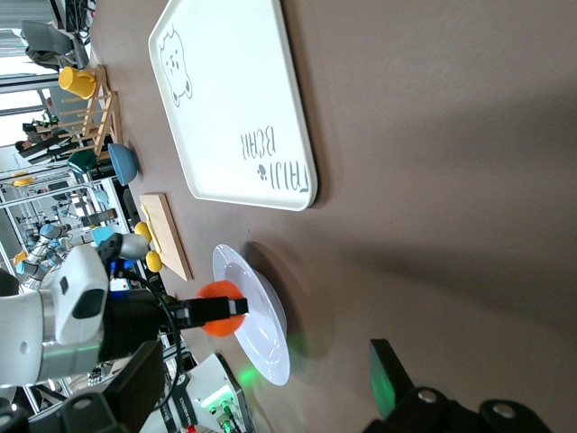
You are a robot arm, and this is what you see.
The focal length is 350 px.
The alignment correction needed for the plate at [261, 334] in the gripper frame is 3 cm left and 17 cm down.
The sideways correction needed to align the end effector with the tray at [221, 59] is 7 cm left.
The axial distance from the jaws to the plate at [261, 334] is 37 cm.
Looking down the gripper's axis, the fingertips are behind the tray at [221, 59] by 26 cm.
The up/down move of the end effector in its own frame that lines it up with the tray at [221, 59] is 21 cm up.
